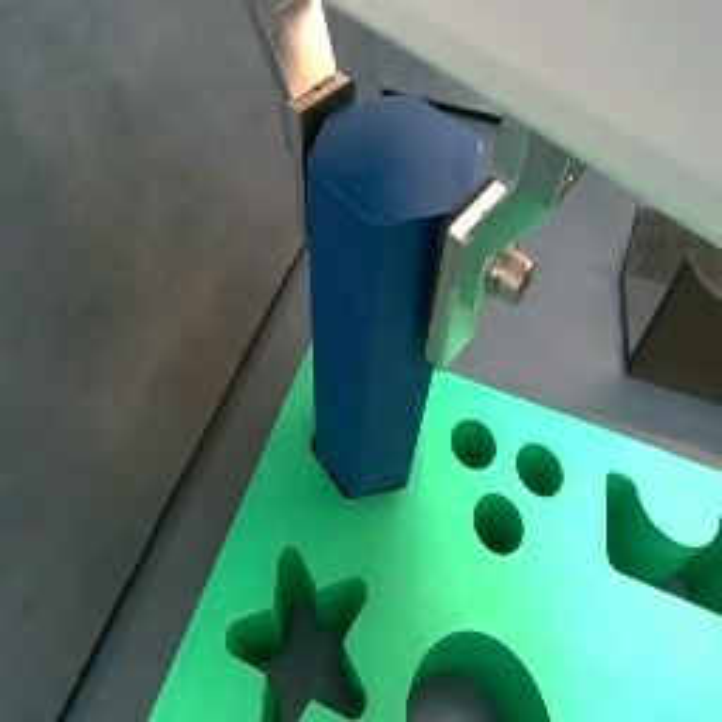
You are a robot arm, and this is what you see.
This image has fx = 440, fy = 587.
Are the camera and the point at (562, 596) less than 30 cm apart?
yes

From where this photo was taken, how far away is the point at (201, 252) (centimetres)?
approx. 28.7 cm

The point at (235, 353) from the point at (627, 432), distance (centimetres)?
approx. 25.5 cm

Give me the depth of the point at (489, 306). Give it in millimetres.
approx. 337 mm

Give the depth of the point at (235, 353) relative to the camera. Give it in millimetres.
approx. 292 mm

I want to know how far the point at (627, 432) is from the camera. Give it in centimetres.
approx. 27.8 cm

